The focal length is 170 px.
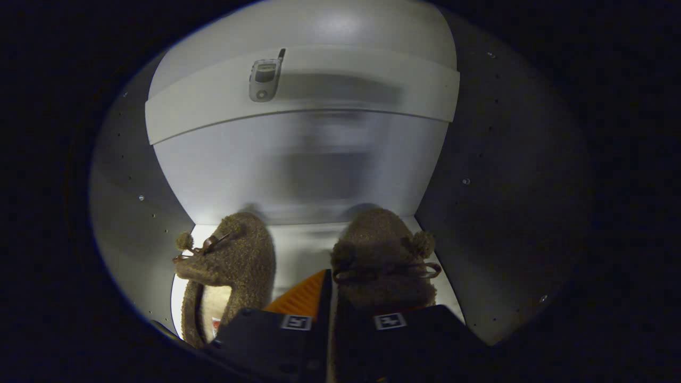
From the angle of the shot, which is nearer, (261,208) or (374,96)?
(374,96)

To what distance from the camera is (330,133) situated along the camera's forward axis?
0.14 metres

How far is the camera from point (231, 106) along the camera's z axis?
0.11 metres

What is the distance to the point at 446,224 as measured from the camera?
0.17 metres

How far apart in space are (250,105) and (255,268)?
0.531 feet

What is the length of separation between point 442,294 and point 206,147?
316 millimetres

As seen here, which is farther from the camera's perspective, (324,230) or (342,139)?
(324,230)

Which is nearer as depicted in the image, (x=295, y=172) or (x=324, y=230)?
(x=295, y=172)

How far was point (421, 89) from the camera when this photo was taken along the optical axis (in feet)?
0.38

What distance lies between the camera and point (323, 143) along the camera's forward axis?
5.96 inches

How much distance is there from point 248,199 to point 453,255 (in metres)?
0.25

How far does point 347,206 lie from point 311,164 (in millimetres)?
80

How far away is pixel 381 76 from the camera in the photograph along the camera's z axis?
10.8 centimetres

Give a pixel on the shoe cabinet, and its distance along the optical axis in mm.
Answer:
[298,175], 174 mm

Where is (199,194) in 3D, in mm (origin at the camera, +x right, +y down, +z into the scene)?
(-188, -6, 167)

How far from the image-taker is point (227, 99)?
10.1 centimetres

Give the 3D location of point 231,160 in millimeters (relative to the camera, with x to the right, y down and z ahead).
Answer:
(-115, -44, 147)

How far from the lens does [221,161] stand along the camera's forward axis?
0.14 metres
